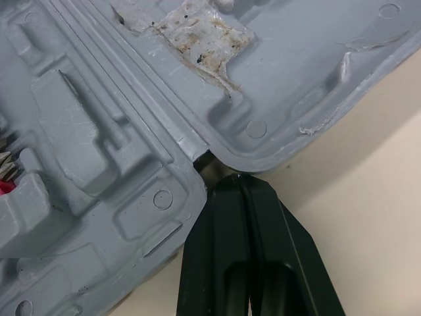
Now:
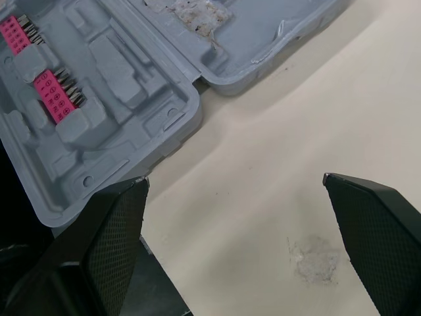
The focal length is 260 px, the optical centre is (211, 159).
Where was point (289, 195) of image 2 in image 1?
out of view
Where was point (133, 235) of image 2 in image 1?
on the gripper
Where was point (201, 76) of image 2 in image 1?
[209, 152]
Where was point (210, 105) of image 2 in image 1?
hidden
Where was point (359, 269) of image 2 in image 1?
on the gripper
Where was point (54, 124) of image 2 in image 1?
out of view
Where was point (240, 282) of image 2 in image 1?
out of view
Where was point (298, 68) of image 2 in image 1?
[367, 127]
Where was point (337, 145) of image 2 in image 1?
out of view
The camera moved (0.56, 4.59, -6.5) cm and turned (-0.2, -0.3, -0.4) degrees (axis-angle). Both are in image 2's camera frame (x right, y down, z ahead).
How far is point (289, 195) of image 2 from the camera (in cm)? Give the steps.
Same point in image 1: out of view, so can't triangulate
Depth by eye ≈ 14.4 cm
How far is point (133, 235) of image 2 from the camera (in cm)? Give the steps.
Same point in image 1: it moves with the camera, so can't triangulate
Depth by eye ≈ 8.5 cm
